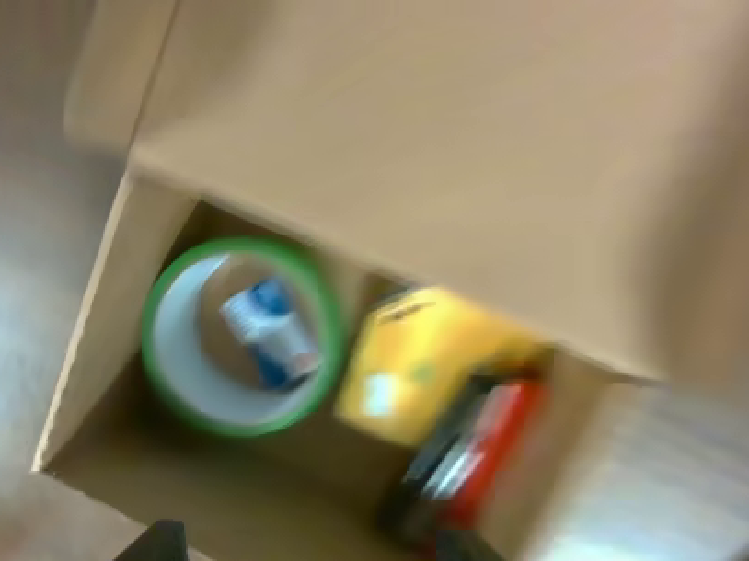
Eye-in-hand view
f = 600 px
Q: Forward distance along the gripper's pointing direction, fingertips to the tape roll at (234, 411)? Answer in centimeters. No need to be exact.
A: 17 centimeters.
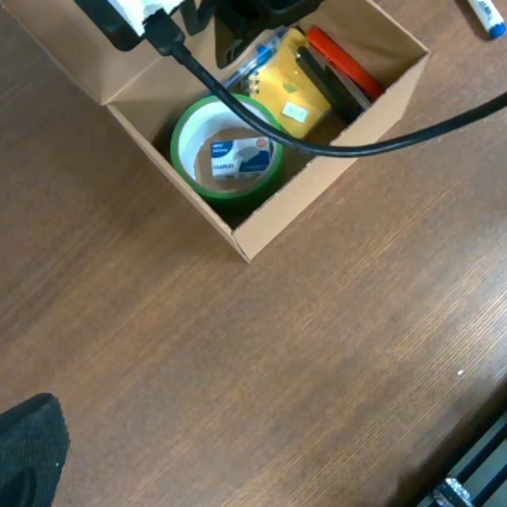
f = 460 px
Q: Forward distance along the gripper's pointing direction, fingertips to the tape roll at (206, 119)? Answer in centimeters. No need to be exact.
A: 32 centimeters.
